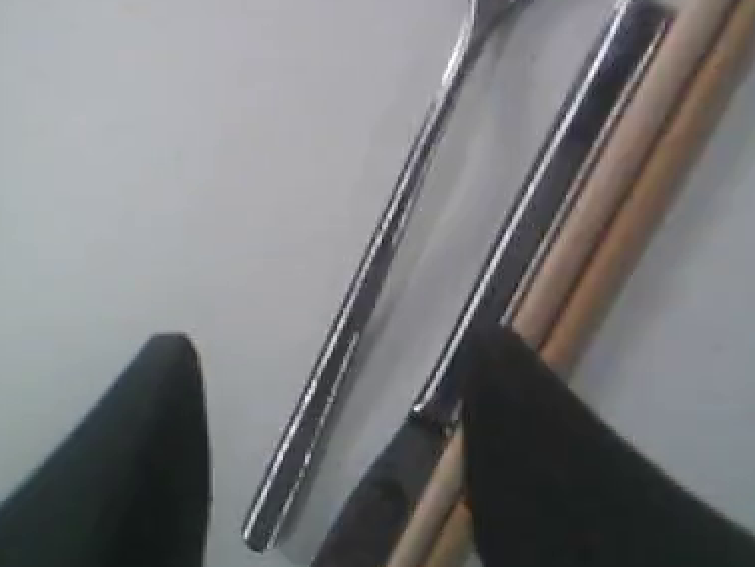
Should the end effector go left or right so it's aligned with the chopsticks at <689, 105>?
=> Right.
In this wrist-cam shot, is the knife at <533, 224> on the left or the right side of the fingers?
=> Right.
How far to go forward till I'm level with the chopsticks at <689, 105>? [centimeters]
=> About 10.6 cm.
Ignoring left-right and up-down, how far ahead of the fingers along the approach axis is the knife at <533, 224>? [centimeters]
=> About 11.2 cm.
